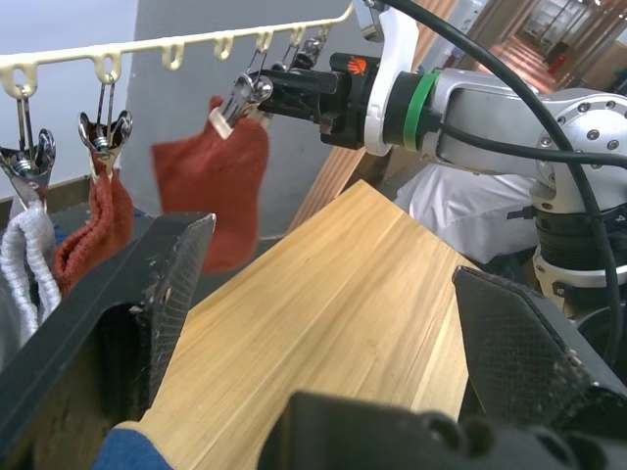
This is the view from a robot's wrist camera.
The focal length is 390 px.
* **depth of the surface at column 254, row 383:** 38 centimetres
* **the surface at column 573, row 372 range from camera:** 6 centimetres
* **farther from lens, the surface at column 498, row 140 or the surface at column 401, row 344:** the surface at column 401, row 344
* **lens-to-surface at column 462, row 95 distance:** 22 centimetres
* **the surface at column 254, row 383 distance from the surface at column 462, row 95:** 31 centimetres
